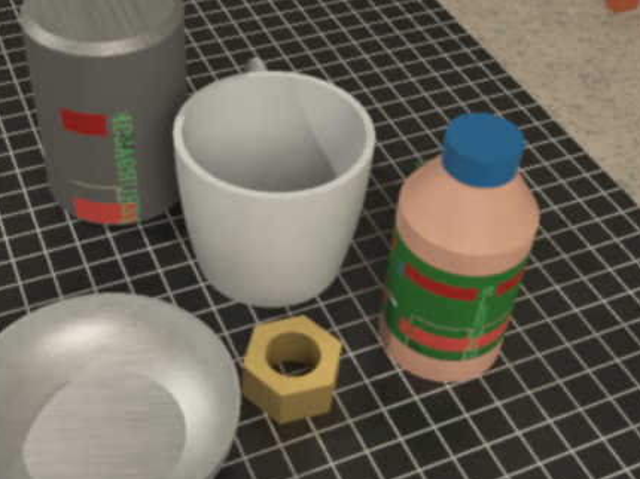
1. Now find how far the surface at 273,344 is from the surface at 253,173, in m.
0.11
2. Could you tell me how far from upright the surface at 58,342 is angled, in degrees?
45
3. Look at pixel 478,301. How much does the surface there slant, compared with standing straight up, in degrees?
0
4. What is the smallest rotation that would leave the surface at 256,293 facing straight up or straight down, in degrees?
79
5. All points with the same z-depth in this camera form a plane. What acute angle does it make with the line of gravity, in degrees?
45
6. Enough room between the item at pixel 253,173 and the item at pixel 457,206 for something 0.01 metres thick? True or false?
True
